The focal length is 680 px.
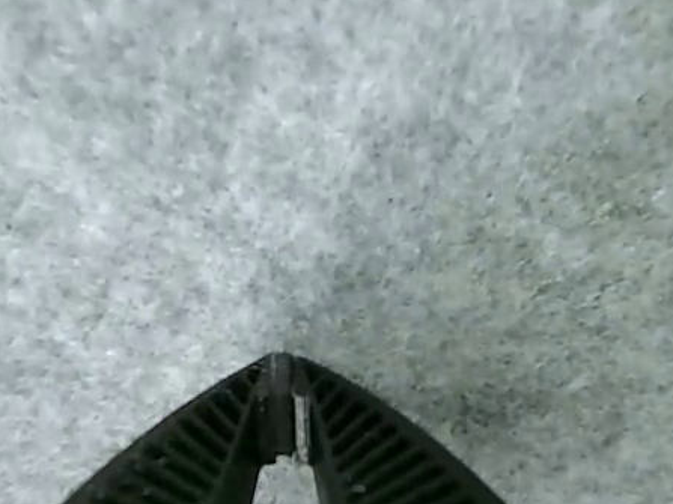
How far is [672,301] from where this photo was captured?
11.9 centimetres

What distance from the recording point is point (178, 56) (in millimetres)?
105

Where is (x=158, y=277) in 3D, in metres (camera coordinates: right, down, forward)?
(-0.030, 0.004, 0.113)

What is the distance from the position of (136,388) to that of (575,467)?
0.081 meters

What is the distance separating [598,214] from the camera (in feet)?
0.375

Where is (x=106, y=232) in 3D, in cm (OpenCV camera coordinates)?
(-3.8, -0.3, 11.1)

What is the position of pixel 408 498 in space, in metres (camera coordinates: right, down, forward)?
(0.009, 0.032, 0.089)

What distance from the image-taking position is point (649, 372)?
122 mm

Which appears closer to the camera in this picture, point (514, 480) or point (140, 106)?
point (140, 106)

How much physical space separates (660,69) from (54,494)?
0.413 feet

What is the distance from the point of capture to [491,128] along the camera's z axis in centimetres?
11.0

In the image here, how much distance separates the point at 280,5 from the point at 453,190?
0.129ft

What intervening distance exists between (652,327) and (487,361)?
0.029 metres

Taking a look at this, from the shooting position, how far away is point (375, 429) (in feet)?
0.328

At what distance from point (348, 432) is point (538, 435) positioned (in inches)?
1.67

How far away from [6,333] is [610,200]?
0.103 metres

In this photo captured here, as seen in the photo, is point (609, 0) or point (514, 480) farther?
point (514, 480)

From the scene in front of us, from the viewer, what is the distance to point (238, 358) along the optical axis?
4.62 inches

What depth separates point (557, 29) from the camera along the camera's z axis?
0.106 meters

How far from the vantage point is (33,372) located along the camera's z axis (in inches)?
4.60
